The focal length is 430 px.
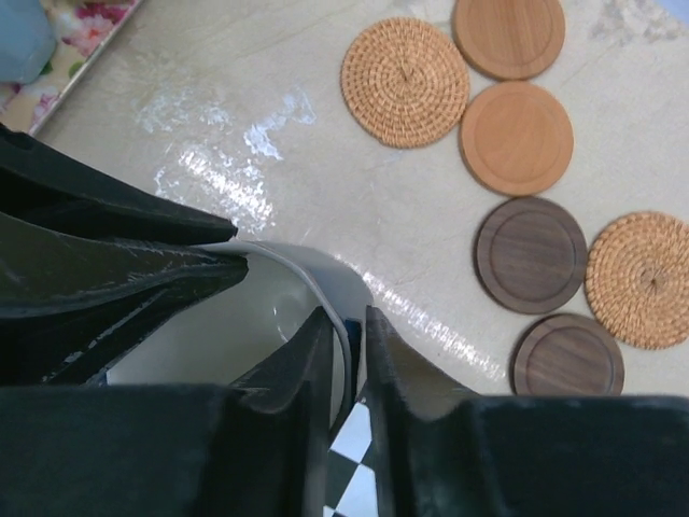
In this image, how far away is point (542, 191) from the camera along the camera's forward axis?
0.324m

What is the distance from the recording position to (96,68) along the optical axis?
306 mm

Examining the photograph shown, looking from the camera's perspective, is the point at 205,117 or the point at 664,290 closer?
the point at 205,117

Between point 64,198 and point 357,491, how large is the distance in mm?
270

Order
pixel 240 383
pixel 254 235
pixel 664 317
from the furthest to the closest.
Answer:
pixel 664 317 → pixel 254 235 → pixel 240 383

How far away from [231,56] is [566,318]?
1.053ft

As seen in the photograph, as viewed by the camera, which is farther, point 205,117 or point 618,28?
point 618,28

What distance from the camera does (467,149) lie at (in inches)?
12.61

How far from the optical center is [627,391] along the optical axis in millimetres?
34

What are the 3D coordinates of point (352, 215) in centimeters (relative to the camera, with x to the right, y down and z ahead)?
(0.0, -3.7, 31.7)

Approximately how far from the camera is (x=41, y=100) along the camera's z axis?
0.297 metres

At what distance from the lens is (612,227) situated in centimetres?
33.0

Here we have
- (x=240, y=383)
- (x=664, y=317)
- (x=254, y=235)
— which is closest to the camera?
(x=240, y=383)

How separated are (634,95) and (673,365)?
0.721 ft

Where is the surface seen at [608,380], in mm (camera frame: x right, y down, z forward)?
(196, 89, 322)

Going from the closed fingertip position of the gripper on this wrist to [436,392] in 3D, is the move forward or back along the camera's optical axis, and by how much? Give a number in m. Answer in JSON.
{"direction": "back", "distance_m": 0.075}

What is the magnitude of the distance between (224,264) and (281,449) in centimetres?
10.0

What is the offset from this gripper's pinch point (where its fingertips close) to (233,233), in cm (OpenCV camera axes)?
(-4.2, -2.9, 0.3)

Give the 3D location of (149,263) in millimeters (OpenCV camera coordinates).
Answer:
(-51, 0, 106)

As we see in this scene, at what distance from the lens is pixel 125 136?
1.003 ft

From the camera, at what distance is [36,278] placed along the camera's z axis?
2.81 inches

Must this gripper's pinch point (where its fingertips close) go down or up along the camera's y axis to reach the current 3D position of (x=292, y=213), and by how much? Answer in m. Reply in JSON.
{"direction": "up", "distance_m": 0.056}

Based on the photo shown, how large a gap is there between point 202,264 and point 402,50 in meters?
0.264

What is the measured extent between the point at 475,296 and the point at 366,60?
0.645 ft

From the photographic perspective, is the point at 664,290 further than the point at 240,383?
Yes

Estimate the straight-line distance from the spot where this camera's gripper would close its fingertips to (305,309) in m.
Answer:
0.038

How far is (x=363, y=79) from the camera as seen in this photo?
0.318 meters
